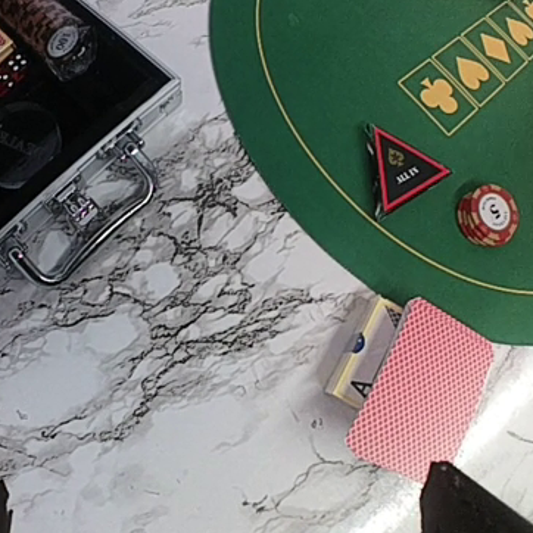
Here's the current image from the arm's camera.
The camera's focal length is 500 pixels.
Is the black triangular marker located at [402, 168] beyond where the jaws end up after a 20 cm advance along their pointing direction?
Yes
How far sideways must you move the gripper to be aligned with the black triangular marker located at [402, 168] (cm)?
For the black triangular marker located at [402, 168]: 12.8 cm right.
